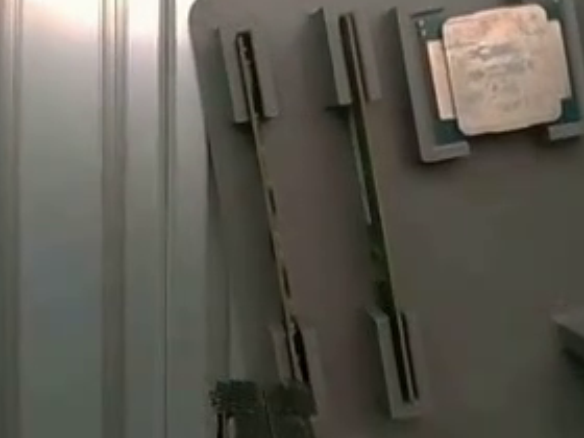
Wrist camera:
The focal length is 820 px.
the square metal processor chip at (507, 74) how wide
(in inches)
Roughly 1.7in.
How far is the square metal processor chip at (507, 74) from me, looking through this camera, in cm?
Its depth is about 29.2cm.
